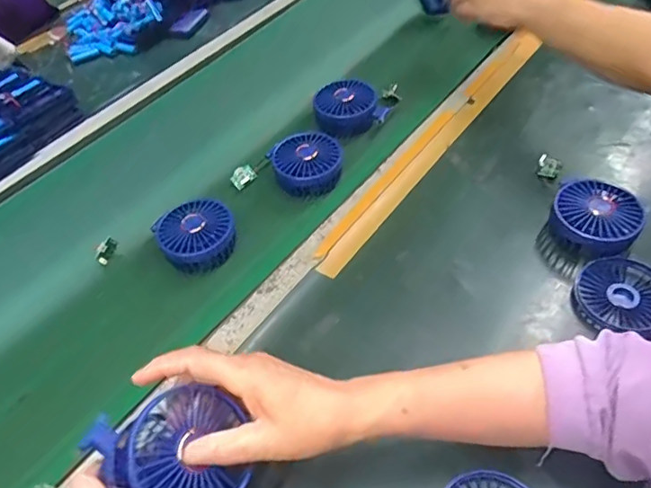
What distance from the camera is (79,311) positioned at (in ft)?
2.302

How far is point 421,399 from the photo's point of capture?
384 mm

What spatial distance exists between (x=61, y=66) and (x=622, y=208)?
35.83 inches

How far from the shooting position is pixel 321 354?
1.803 ft

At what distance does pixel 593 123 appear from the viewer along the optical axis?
28.93 inches

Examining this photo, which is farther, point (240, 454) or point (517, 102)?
point (517, 102)

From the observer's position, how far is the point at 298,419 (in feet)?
1.206

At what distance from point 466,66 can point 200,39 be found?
18.97 inches

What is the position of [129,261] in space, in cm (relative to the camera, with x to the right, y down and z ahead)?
(-25.5, 2.2, 70.4)

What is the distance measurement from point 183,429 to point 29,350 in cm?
40.3

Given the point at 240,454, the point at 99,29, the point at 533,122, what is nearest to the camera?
the point at 240,454

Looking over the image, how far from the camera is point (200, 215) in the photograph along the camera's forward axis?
2.058 ft

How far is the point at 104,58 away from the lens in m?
0.958

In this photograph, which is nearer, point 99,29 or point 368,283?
point 368,283

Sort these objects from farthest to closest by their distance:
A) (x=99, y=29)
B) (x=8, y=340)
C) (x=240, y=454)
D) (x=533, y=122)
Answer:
(x=99, y=29) → (x=533, y=122) → (x=8, y=340) → (x=240, y=454)

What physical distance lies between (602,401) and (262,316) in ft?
1.053

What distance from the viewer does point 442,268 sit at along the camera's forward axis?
1.992 ft

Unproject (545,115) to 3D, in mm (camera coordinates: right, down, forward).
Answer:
(301, -176, 757)

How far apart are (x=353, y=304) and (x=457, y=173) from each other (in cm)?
22.9

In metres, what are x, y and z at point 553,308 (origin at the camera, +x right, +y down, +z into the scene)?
(0.231, 0.066, 0.561)

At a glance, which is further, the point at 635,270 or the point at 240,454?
the point at 635,270

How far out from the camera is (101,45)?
0.963m

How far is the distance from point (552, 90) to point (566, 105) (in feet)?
0.113
